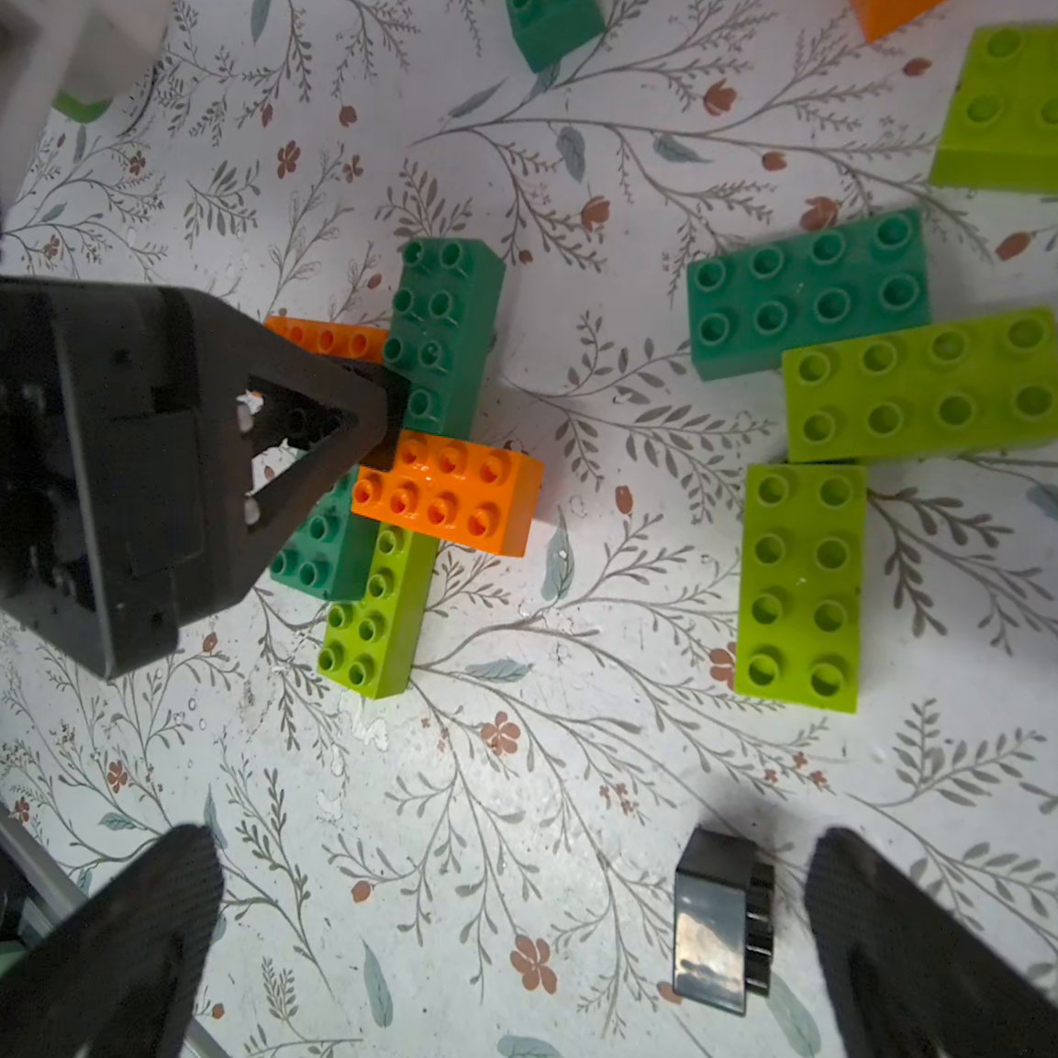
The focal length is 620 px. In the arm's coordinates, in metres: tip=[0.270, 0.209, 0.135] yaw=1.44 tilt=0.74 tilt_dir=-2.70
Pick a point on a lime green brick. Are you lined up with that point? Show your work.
Lime green brick: at (806, 502)
Where the gripper would land, going straight down: (683, 732)
Gap right in the image: about 0.041 m
Gap up in the image: about 0.067 m
Image right, in the arm's axes = (cos(yaw), sin(yaw)) = (cos(1.44), sin(1.44)) = (0.130, 0.991)
Image up, in the arm's axes = (-sin(yaw), cos(yaw)) = (-0.991, 0.130)
Move = gap right * image right + gap up * image up = 0.041 * (0.130, 0.991) + 0.067 * (-0.991, 0.130) = (-0.061, 0.049) m
Goal = tip + move = (0.270, 0.209) + (-0.061, 0.049) = (0.209, 0.258) m
Distance to move = sqrt((-0.061)^2 + 0.049^2) = 0.078 m
Lined up (within 0.02 m)? 0.078 >= 0.02, so no
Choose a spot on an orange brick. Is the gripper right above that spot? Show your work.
Orange brick: at (457, 491)
Where the gripper would land, going straight down: (683, 732)
Gap right in the image: about -0.065 m
Gap up in the image: about 0.075 m
Image right, in the arm's axes = (cos(yaw), sin(yaw)) = (cos(1.44), sin(1.44)) = (0.130, 0.991)
Image up, in the arm's axes = (-sin(yaw), cos(yaw)) = (-0.991, 0.130)
Move = gap right * image right + gap up * image up = -0.065 * (0.130, 0.991) + 0.075 * (-0.991, 0.130) = (-0.083, -0.055) m
Goal = tip + move = (0.270, 0.209) + (-0.083, -0.055) = (0.187, 0.154) m
Distance to move = sqrt((-0.083)^2 + (-0.055)^2) = 0.100 m
Lined up (within 0.02 m)? 0.100 >= 0.02, so no
